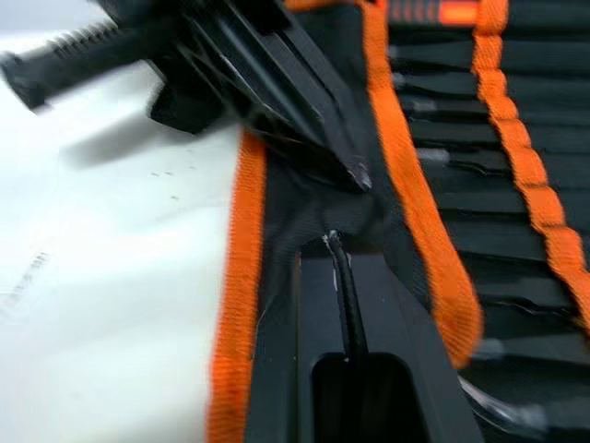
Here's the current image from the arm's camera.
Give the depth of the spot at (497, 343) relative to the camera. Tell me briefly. Estimated at 88 millimeters.
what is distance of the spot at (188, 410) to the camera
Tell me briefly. Approximately 80 millimeters.
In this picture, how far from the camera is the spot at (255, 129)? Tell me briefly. 114 millimeters from the camera.
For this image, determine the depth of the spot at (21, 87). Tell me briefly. Roughly 101 millimeters.
